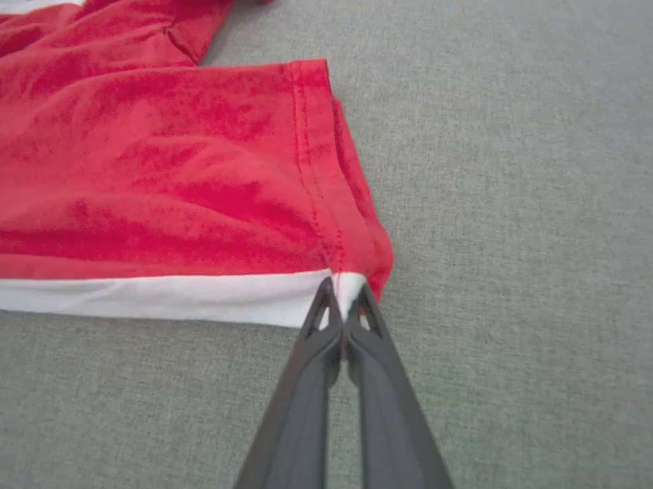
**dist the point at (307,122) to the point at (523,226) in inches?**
about 4.6 inches

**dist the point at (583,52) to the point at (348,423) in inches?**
about 10.2 inches

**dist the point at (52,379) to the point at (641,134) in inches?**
about 12.1 inches

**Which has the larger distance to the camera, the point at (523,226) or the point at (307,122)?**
the point at (307,122)

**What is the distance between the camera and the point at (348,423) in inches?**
about 4.6 inches

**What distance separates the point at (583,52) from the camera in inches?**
about 8.1 inches

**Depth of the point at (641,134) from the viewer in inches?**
about 7.0 inches

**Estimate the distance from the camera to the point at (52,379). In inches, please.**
about 5.0 inches

